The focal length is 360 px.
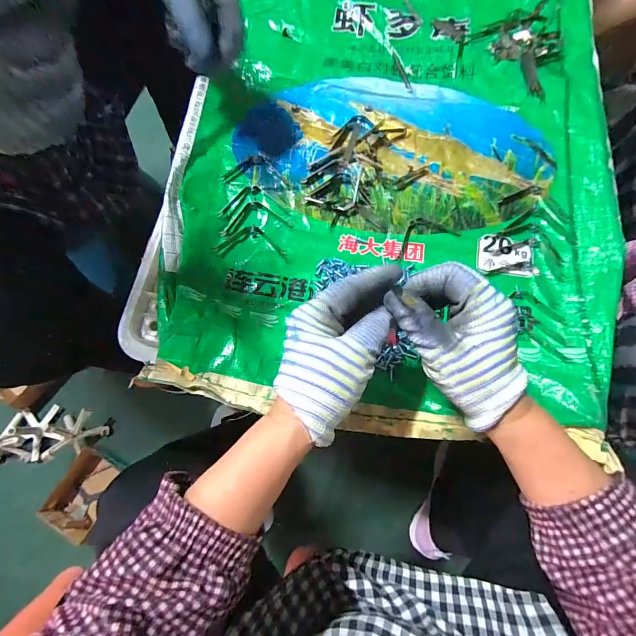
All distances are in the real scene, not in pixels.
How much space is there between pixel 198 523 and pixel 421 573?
0.307m

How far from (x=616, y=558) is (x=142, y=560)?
0.978ft

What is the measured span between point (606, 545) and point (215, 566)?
25.2 centimetres

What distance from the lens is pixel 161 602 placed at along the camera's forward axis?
0.208m

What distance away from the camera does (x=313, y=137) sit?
17.05 inches

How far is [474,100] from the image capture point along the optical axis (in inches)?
17.38

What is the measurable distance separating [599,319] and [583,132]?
0.229m

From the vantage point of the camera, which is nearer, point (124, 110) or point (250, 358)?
point (250, 358)

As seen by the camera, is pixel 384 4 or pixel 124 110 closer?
pixel 384 4

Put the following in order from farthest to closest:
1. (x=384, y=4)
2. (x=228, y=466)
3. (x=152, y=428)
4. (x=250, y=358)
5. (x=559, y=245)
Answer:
(x=152, y=428) > (x=384, y=4) > (x=559, y=245) > (x=250, y=358) > (x=228, y=466)

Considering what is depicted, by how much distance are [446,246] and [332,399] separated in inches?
9.48

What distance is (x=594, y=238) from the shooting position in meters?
0.371

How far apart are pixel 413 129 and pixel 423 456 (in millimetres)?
572

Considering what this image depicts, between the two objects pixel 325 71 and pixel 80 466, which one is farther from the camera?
pixel 80 466

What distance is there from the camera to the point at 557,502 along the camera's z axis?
24.6 centimetres

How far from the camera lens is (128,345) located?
368 mm

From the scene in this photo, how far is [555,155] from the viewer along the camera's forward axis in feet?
1.355

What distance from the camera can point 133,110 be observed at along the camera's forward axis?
0.630 m

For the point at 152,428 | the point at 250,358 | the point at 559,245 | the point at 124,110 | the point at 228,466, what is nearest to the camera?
the point at 228,466

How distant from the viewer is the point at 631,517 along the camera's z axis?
0.765ft

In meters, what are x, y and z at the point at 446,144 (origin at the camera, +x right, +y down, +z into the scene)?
(0.152, -0.206, 0.423)

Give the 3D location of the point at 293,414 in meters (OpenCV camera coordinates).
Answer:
(-0.017, 0.064, 0.237)

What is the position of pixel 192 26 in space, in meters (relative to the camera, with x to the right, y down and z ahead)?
(-0.114, -0.266, 0.324)
